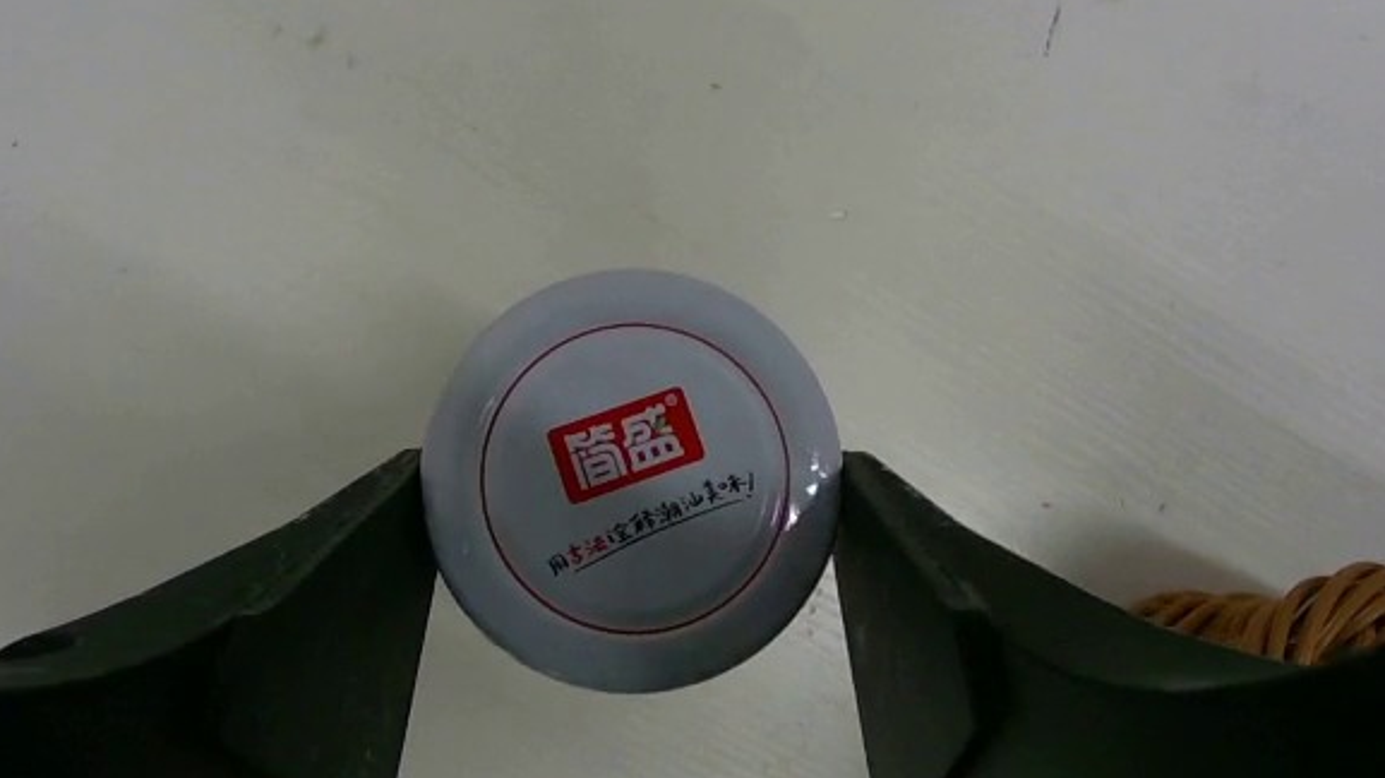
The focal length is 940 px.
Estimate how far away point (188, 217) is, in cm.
22.9
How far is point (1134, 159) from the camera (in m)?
0.257
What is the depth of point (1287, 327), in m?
0.253
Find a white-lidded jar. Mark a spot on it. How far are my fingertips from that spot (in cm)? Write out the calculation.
Where the fingertips would meet: pixel (636, 475), depth ≈ 14.9 cm
White-lidded jar: pixel (632, 411), depth ≈ 13.5 cm
Ahead = object depth − fingertip depth = 13.5 − 14.9 = -1.4 cm
Right of the fingertips ≈ 0.0 cm
Down from the fingertips ≈ -1.1 cm
Total distance = √(ahead² + right² + down²) = √((-1.4)² + 0.0² + (-1.1)²) = 1.8 cm
